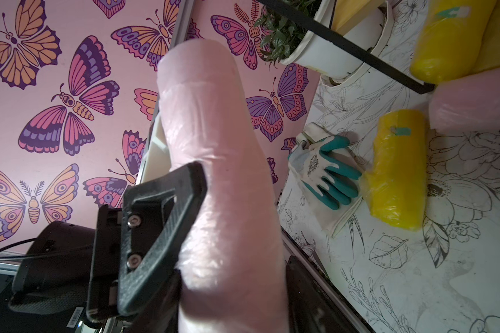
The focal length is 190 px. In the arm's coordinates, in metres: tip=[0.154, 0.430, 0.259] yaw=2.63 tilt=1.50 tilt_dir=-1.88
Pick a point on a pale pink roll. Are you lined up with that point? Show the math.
Pale pink roll: pixel (230, 265)
Spot straight below the gripper: (235, 277)
Gap right in the picture ≈ 0.026 m, after correcting for the viewing angle (in raw pixels, the point is left of the landing spot)
Gap up in the picture ≈ -0.008 m, after correcting for the viewing angle (in raw pixels, the point is above the landing spot)
Picture right, in the arm's axes = (cos(yaw), sin(yaw)) = (cos(2.63), sin(2.63)) = (-0.872, 0.490)
Picture up, in the arm's axes = (-sin(yaw), cos(yaw)) = (-0.490, -0.872)
Move = gap right × picture right + gap up × picture up = 0.026 × (-0.872, 0.490) + (-0.008) × (-0.490, -0.872) = (-0.019, 0.020) m
Target = tip + move = (0.154, 0.430) + (-0.019, 0.020) = (0.135, 0.450) m
Distance to move = √((-0.019)² + 0.020²) = 0.028 m
Lined up (within 0.02 m)? 0.028 ≥ 0.02, so no
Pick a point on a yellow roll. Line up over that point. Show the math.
Yellow roll: pixel (394, 187)
Spot straight below the gripper: (235, 277)
Gap right in the picture ≈ 0.010 m
Gap up in the picture ≈ 0.126 m
Picture right, in the arm's axes = (cos(yaw), sin(yaw)) = (cos(2.63), sin(2.63)) = (-0.872, 0.490)
Picture up, in the arm's axes = (-sin(yaw), cos(yaw)) = (-0.490, -0.872)
Move = gap right × picture right + gap up × picture up = 0.010 × (-0.872, 0.490) + 0.126 × (-0.490, -0.872) = (-0.070, -0.105) m
Target = tip + move = (0.154, 0.430) + (-0.070, -0.105) = (0.084, 0.325) m
Distance to move = √((-0.070)² + (-0.105)²) = 0.126 m
Lined up before the move (within 0.02 m)? 0.126 ≥ 0.02, so no
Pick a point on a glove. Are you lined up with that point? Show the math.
Glove: pixel (323, 172)
Spot straight below the gripper: (235, 277)
Gap right in the picture ≈ -0.072 m, after correcting for the viewing angle (in raw pixels, the point is right of the landing spot)
Gap up in the picture ≈ 0.245 m
Picture right, in the arm's axes = (cos(yaw), sin(yaw)) = (cos(2.63), sin(2.63)) = (-0.872, 0.490)
Picture up, in the arm's axes = (-sin(yaw), cos(yaw)) = (-0.490, -0.872)
Move = gap right × picture right + gap up × picture up = -0.072 × (-0.872, 0.490) + 0.245 × (-0.490, -0.872) = (-0.057, -0.249) m
Target = tip + move = (0.154, 0.430) + (-0.057, -0.249) = (0.097, 0.181) m
Distance to move = √((-0.057)² + (-0.249)²) = 0.255 m
Lined up (within 0.02 m)? 0.255 ≥ 0.02, so no
